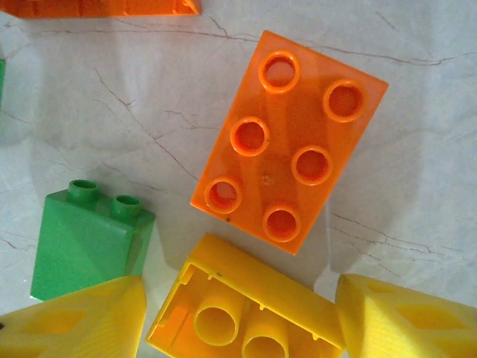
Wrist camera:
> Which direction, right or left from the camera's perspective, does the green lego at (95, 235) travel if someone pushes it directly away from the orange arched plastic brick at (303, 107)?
Left
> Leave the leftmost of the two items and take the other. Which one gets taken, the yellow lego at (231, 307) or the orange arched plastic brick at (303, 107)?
The orange arched plastic brick
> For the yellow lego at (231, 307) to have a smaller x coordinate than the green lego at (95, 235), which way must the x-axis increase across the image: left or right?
Left
